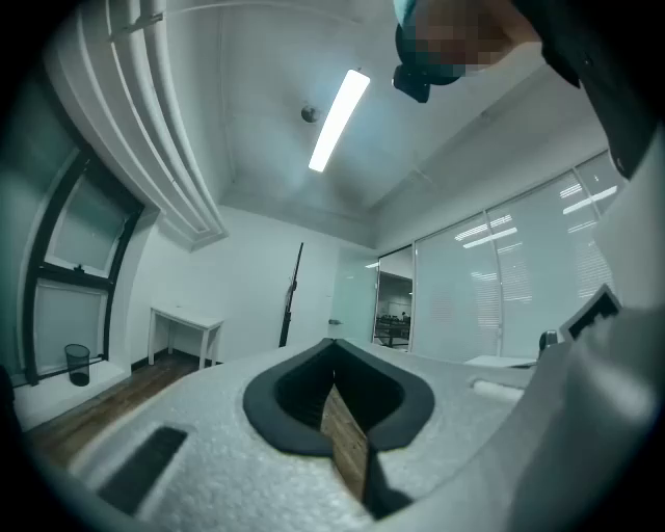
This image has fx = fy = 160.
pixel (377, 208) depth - 351.4 cm
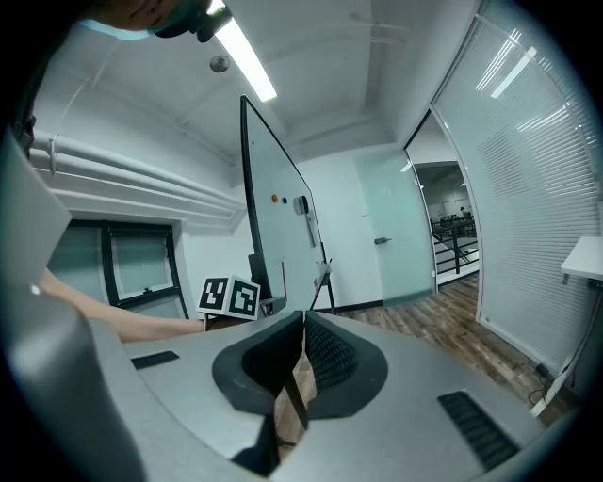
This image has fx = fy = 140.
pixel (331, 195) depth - 212.0 cm
